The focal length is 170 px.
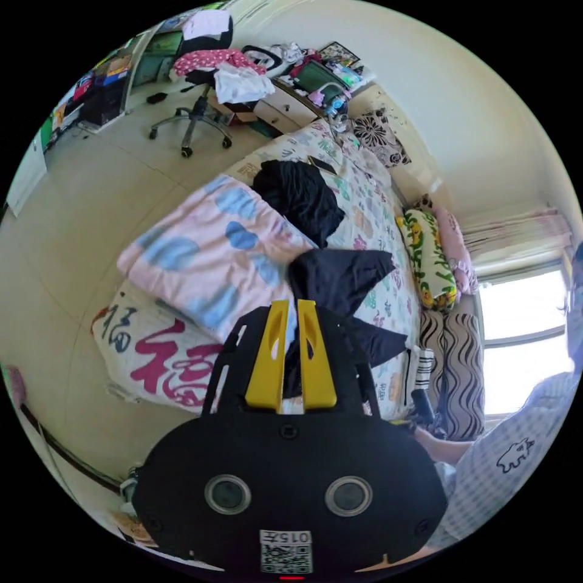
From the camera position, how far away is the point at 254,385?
2.62 inches

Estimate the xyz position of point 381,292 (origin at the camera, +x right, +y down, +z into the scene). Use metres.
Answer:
(0.416, -0.021, 0.744)

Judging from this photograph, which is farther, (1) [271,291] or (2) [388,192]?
(2) [388,192]

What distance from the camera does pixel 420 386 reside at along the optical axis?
74.6 cm

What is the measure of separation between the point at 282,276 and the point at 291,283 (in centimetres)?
2.0

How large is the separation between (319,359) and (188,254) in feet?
0.60

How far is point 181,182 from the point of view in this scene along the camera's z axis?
668 mm

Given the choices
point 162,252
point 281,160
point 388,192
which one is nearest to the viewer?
point 162,252

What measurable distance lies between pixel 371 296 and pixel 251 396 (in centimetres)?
71.8

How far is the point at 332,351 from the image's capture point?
8.2 cm

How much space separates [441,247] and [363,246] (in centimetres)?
102.6

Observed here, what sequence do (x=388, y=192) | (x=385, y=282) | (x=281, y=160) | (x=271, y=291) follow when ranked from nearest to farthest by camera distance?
(x=271, y=291) → (x=281, y=160) → (x=385, y=282) → (x=388, y=192)

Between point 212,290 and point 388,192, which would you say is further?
point 388,192

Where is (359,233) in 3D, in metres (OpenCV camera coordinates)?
(0.311, -0.294, 0.727)

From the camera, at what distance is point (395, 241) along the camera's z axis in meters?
1.04

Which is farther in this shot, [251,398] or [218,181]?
[218,181]

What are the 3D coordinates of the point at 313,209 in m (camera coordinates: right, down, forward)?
(0.056, -0.236, 0.425)

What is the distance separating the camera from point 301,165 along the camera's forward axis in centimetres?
44.3

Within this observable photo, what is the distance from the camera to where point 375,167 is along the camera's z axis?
1026 millimetres

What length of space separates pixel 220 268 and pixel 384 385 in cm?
84.2

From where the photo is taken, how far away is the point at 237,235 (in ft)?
0.77

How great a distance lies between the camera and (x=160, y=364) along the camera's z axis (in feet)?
0.77

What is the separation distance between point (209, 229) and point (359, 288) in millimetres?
558
